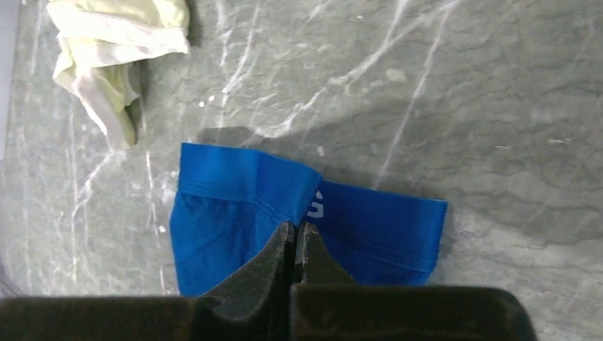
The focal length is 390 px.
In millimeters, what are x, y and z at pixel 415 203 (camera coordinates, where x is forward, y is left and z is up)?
(168, -50, -15)

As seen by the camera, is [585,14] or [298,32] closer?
[585,14]

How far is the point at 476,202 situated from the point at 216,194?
0.509ft

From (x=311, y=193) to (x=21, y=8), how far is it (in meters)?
0.37

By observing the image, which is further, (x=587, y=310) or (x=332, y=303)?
(x=587, y=310)

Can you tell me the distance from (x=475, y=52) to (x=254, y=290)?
0.391 feet

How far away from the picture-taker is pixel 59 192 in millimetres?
433

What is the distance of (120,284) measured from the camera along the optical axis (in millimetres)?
392

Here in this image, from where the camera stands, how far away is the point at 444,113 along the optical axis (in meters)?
0.16

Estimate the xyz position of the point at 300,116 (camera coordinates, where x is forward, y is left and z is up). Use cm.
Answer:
(20.2, 0.0, 2.8)

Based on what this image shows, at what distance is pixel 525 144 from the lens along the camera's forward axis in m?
0.14

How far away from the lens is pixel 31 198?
49.9 centimetres

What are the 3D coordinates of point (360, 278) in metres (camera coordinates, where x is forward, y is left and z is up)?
(0.187, -0.029, -0.053)

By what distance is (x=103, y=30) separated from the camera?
0.24 metres

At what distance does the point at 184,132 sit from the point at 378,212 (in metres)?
0.15

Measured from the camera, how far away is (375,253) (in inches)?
7.18

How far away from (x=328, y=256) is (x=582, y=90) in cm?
10.2

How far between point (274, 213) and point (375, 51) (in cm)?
9.9

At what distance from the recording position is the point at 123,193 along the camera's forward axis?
1.121 feet

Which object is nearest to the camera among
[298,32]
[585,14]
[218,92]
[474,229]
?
[585,14]

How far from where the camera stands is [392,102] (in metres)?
0.17

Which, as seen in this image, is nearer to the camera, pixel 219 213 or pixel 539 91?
pixel 539 91

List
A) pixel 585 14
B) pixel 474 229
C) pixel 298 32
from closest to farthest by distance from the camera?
pixel 585 14
pixel 474 229
pixel 298 32
